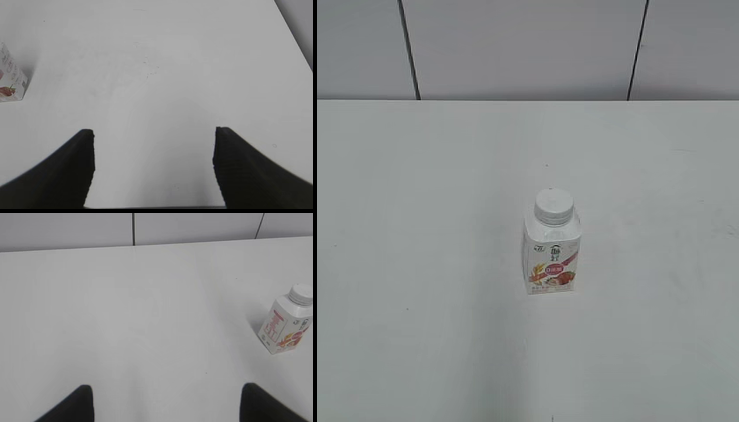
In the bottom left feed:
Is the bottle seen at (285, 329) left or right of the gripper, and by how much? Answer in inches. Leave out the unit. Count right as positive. 7.6
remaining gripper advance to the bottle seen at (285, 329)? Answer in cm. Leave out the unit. 28.1
